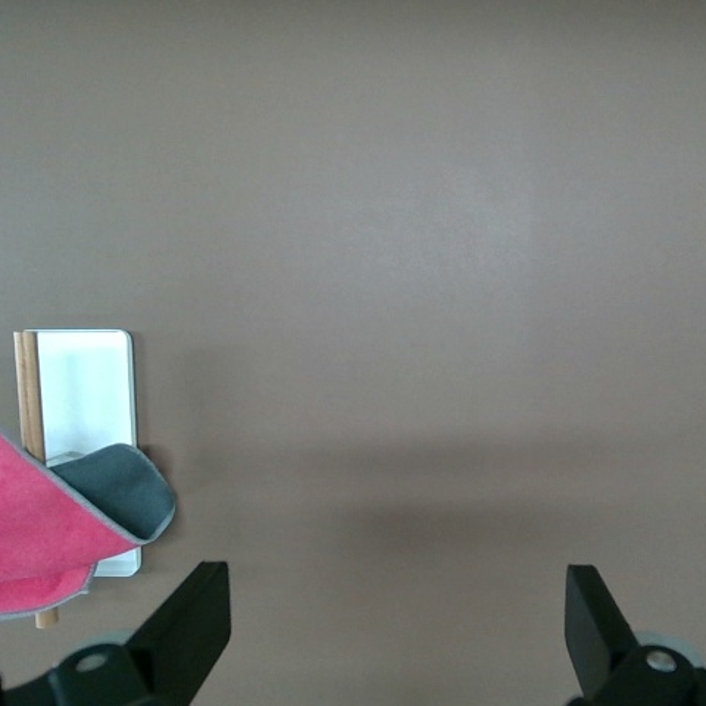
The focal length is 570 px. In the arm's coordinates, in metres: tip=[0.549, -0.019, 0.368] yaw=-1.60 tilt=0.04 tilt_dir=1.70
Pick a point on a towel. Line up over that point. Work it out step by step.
Towel: pixel (38, 522)
Going straight down, the gripper lands at: (442, 388)
Offset right in the picture ≈ -0.311 m
Offset up in the picture ≈ -0.085 m
Picture right, in the arm's axes = (cos(yaw), sin(yaw)) = (cos(-1.60), sin(-1.60)) = (-0.029, -1.000)
Picture up, in the arm's axes = (-sin(yaw), cos(yaw)) = (1.000, -0.029)
Move = offset right × picture right + offset up × picture up = -0.311 × (-0.029, -1.000) + (-0.085) × (1.000, -0.029) = (-0.076, 0.313) m
Goal = tip + move = (0.549, -0.019) + (-0.076, 0.313) = (0.473, 0.294) m
Distance to move = √((-0.076)² + 0.313²) = 0.322 m
Lined up already (within 0.02 m)? 0.322 ≥ 0.02, so no
